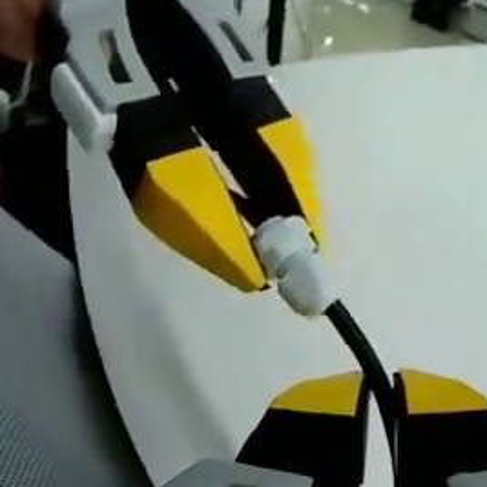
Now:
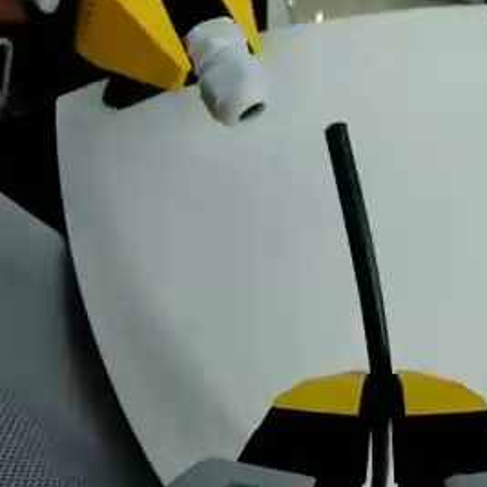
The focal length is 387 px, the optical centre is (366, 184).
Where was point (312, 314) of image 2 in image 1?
[322, 354]
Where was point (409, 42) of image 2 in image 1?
[421, 81]
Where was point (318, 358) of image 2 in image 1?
hidden
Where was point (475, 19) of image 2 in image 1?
[486, 60]
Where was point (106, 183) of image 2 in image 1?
[118, 208]
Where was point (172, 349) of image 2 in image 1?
[182, 380]
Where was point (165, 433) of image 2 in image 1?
[173, 461]
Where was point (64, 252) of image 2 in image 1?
[74, 279]
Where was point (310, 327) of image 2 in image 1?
[320, 366]
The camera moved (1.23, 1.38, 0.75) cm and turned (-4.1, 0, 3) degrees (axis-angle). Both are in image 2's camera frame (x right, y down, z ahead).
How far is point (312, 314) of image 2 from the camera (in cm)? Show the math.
Match in image 1: (322, 354)
Lens distortion: too large to triangulate
Depth ≈ 26.9 cm
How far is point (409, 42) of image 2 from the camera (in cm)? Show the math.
Match in image 1: (421, 81)
Lens distortion: too large to triangulate
Depth ≈ 63.8 cm
